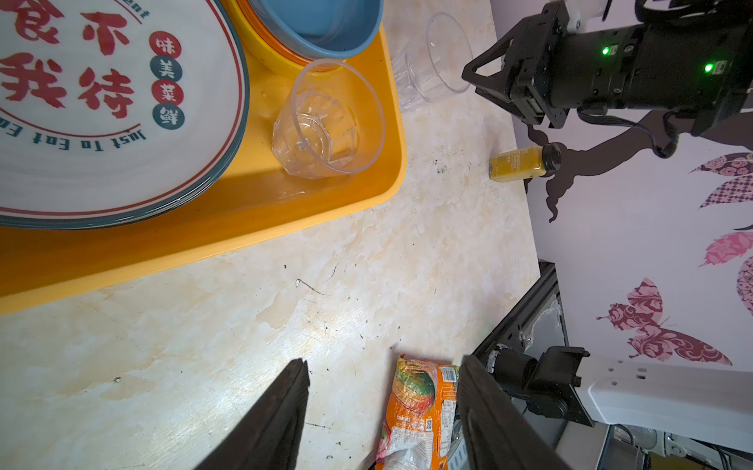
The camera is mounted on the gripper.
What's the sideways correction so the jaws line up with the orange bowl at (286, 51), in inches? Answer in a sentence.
The left/right gap between the gripper fingers and the orange bowl at (286, 51) measures 2.7 inches to the left.

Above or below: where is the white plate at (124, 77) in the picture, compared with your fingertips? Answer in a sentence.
The white plate at (124, 77) appears above the fingertips in the picture.

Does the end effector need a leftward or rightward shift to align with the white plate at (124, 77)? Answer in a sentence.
In the photo, the white plate at (124, 77) is found to the left of the gripper.

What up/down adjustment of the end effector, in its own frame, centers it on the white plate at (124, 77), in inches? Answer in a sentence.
The TCP, moving up or down in the gripper's own frame to center on the white plate at (124, 77), needs to go 3.6 inches up.

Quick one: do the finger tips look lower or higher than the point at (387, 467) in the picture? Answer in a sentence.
The finger tips are higher in the picture.

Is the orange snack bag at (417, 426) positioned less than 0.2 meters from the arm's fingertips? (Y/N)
N

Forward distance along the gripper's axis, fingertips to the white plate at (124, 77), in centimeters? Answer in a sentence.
Projected onto the approach axis, the distance from the fingertips to the white plate at (124, 77) comes to 14.3 centimeters.

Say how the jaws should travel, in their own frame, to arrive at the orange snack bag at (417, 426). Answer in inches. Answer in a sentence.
The TCP reaches the orange snack bag at (417, 426) after a tool-frame translation of 1.9 inches to the right, 10.2 inches down and 4.7 inches forward.

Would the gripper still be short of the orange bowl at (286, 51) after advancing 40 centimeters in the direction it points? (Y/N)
N

